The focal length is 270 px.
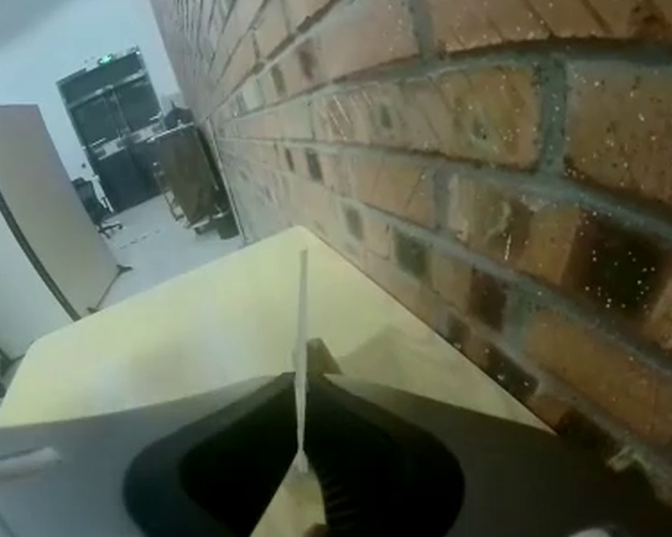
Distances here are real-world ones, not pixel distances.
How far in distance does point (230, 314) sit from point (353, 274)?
6.95 inches

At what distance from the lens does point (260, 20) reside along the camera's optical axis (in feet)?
0.837

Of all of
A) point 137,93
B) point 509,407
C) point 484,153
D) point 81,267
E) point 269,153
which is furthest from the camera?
point 137,93

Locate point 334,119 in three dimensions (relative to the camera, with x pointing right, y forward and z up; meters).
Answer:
(0.001, 0.244, 0.148)

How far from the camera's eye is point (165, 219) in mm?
3392

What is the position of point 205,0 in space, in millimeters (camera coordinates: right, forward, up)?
(-277, 390, 596)

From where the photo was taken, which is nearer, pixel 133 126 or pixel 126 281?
pixel 126 281

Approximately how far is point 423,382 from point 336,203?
227mm

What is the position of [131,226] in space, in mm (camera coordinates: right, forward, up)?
(-3193, 3502, 614)

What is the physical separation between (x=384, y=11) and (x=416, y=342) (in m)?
0.270

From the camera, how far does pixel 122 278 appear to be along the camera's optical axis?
7.170 ft

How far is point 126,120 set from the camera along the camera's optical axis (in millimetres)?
3886

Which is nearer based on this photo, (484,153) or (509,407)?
(484,153)

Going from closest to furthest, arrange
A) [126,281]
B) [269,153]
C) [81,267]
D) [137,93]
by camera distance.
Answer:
[269,153]
[81,267]
[126,281]
[137,93]

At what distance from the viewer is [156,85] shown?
376.7cm

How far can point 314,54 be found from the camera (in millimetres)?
211

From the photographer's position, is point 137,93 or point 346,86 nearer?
point 346,86

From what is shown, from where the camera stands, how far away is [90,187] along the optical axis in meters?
3.683

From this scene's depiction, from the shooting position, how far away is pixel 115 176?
4.149 m

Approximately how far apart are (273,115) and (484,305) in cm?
39.8

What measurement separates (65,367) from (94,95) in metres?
6.120

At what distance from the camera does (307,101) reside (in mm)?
270

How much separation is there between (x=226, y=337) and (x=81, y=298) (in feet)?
7.416
